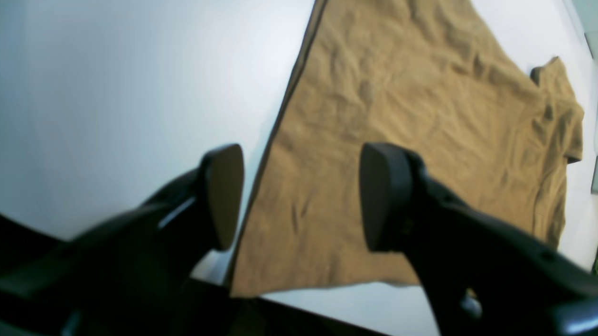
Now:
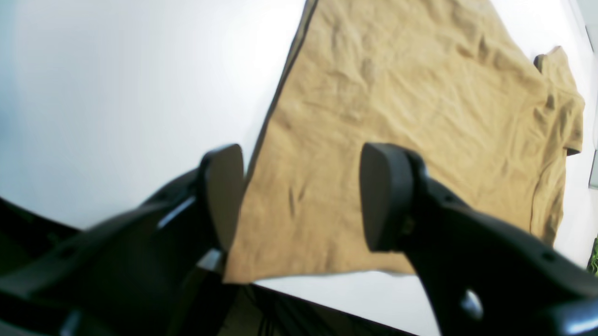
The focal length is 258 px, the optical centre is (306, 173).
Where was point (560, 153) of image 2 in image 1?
[561, 161]
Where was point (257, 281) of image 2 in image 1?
[263, 295]
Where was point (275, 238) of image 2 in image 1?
[279, 253]
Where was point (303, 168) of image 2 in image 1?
[305, 186]
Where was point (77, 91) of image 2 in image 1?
[99, 126]
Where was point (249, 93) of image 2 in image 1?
[254, 119]
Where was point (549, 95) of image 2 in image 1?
[547, 106]
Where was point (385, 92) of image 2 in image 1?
[383, 111]
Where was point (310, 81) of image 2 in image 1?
[310, 105]
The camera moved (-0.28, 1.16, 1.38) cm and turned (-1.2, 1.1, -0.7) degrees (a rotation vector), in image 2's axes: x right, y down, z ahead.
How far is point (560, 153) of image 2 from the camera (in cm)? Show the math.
In image 1: (561, 161)
Lens distortion: small
Corrected for the turn = (561, 161) rotated by (1.2, -1.1, 0.7) degrees = (552, 159)
Disparity in x = 552 − 560 = -8 px, too small to triangulate
Estimated depth ≈ 50.3 cm
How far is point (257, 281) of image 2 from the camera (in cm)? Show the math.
In image 1: (263, 295)
Lens distortion: small
Corrected for the turn = (263, 295) rotated by (1.2, -1.1, 0.7) degrees = (257, 288)
Disparity in y = 288 − 281 = 7 px, too small to triangulate
Estimated depth ≈ 21.8 cm
